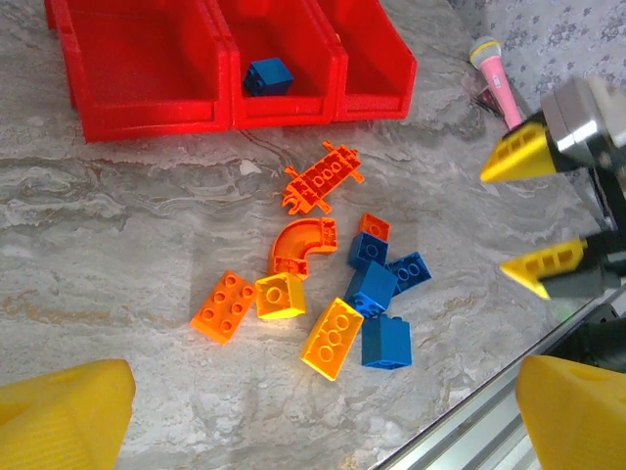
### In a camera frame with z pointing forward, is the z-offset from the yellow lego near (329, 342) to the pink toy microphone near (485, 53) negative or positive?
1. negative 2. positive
2

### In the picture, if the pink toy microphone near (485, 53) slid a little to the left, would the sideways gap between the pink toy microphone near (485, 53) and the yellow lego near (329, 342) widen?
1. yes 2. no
2

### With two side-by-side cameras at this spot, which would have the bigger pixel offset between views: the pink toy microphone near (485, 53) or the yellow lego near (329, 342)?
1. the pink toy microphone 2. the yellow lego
2

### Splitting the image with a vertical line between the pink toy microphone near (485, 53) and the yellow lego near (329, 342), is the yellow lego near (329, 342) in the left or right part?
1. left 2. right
1

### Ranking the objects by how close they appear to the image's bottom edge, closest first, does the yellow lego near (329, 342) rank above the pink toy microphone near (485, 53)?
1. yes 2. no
1

